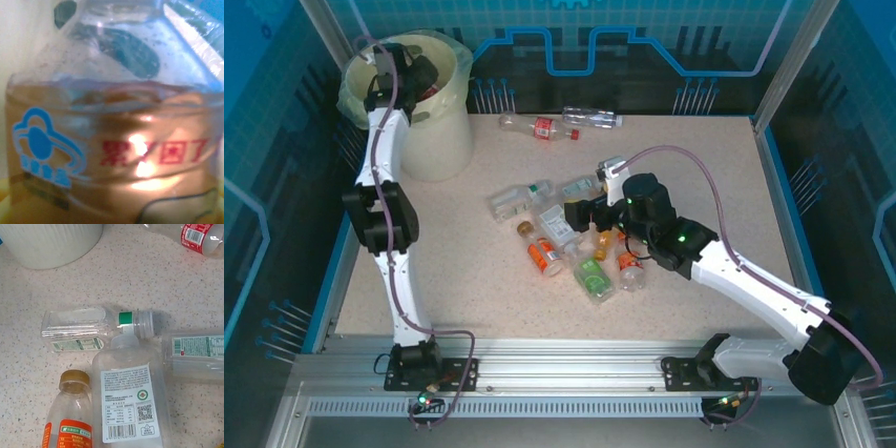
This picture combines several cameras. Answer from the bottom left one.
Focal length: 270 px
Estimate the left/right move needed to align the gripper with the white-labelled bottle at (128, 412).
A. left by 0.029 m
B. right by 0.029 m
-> B.
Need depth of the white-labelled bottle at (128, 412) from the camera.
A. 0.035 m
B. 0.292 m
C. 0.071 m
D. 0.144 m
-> B.
